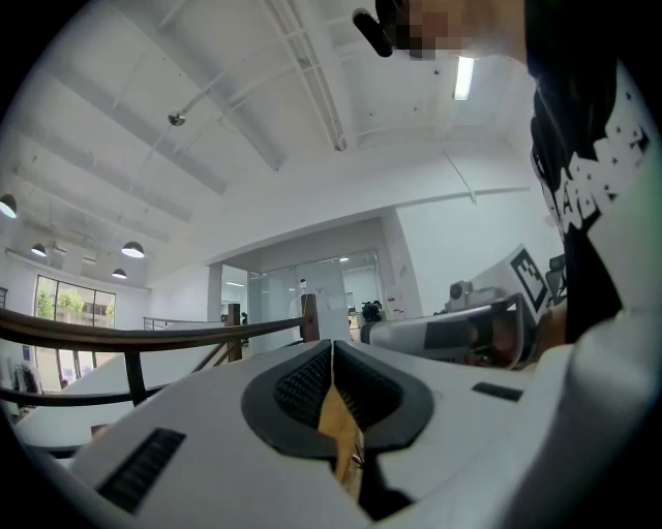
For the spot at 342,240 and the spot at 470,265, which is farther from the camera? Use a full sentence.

Measured from the camera, the farther of the spot at 342,240 and the spot at 470,265 is the spot at 342,240.

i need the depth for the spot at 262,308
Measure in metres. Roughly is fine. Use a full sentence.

Seen from the camera, the spot at 262,308 lies at a depth of 4.4 m.

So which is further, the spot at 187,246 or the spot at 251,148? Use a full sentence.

Of the spot at 187,246 and the spot at 251,148, the camera is farther from the spot at 187,246.

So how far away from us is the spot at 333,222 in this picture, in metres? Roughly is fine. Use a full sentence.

From the viewpoint of this photo, the spot at 333,222 is 2.1 m away.

